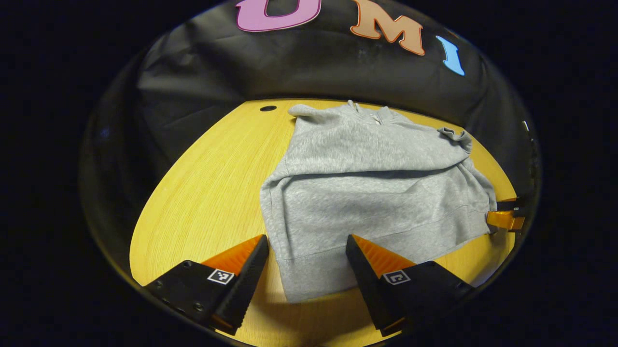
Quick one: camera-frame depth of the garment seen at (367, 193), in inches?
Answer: about 6.8 in
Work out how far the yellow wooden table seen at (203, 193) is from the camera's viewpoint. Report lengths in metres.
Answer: about 0.180 m
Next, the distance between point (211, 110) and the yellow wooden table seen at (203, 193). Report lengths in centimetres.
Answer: about 45.1 cm
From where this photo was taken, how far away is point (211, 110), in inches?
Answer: about 17.2 in
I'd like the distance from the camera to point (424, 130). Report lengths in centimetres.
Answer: about 30.4 cm
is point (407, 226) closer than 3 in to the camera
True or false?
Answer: false
